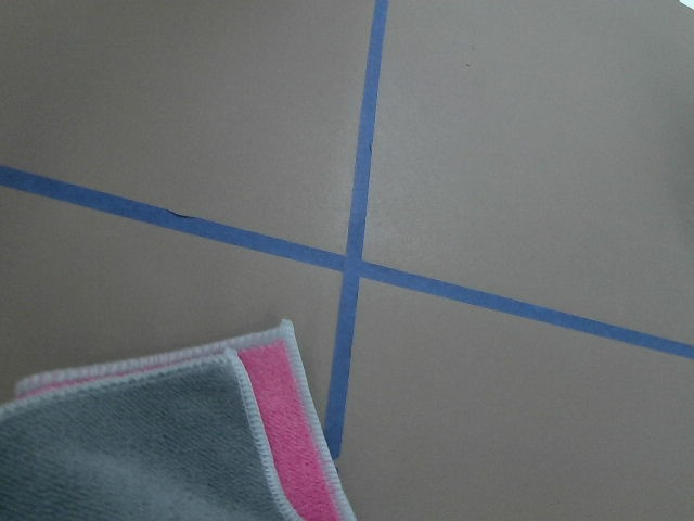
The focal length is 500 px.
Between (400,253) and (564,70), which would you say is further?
(564,70)

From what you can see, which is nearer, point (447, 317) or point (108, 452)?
point (108, 452)

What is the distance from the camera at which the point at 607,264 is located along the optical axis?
13.93 inches

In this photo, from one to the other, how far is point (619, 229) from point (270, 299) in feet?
0.876

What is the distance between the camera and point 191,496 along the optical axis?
215 mm

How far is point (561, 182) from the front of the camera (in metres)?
0.368

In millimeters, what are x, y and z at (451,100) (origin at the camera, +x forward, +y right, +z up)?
(360, 75, 116)

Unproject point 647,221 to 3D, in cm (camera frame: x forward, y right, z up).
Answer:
(38.4, 23.0, 3.1)

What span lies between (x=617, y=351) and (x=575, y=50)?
26.2 centimetres

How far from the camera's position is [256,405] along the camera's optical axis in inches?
9.33

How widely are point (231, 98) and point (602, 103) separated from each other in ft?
1.007

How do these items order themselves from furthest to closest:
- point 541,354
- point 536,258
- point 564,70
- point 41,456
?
point 564,70 → point 536,258 → point 541,354 → point 41,456

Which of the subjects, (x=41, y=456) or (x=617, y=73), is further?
(x=617, y=73)

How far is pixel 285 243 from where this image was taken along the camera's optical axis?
0.277m

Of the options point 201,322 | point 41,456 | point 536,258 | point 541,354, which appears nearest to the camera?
point 41,456

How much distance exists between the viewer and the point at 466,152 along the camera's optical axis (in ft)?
1.138

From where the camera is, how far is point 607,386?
12.43 inches

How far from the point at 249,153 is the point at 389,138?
0.309ft

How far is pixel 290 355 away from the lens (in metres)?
0.253

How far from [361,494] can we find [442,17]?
341 mm

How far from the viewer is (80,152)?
25.7cm

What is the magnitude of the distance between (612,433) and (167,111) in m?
0.323

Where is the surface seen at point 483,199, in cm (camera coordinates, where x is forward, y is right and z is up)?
(33.7, 9.1, 4.2)
